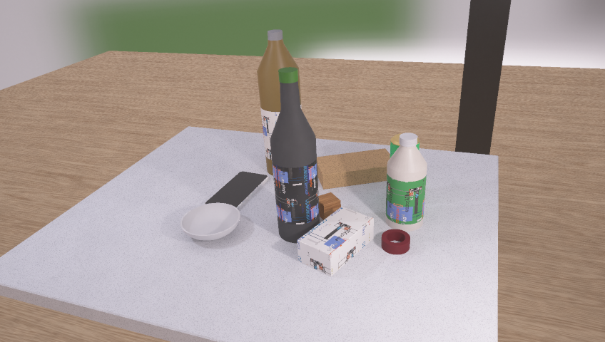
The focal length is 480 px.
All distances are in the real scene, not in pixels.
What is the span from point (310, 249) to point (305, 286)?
0.058 meters

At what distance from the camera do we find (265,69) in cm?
95.9

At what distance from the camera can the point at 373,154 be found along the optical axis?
1.054m

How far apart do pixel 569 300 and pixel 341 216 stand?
1558 mm

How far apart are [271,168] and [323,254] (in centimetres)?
36.1

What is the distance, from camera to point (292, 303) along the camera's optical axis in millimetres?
707

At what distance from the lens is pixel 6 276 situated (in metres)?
0.803

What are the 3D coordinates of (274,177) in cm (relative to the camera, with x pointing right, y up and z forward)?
(-4.8, -1.1, 80.5)

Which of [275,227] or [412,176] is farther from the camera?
[275,227]

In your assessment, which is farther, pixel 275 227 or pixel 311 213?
pixel 275 227

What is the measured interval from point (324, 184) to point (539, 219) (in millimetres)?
1860

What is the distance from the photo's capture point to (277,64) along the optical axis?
0.952 metres

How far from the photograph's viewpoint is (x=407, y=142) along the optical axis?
792 millimetres

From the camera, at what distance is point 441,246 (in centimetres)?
80.9

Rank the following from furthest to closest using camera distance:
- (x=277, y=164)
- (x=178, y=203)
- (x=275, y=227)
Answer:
(x=178, y=203) → (x=275, y=227) → (x=277, y=164)

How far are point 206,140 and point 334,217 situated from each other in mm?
569

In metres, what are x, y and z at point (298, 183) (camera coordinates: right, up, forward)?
(-0.006, -0.021, 0.783)

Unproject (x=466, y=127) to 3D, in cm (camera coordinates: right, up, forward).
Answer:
(74.2, 19.6, 215.4)

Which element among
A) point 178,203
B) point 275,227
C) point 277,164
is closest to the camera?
point 277,164

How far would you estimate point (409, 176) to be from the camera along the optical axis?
0.800 m

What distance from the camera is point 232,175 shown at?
1081mm

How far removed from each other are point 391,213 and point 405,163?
4.08 inches
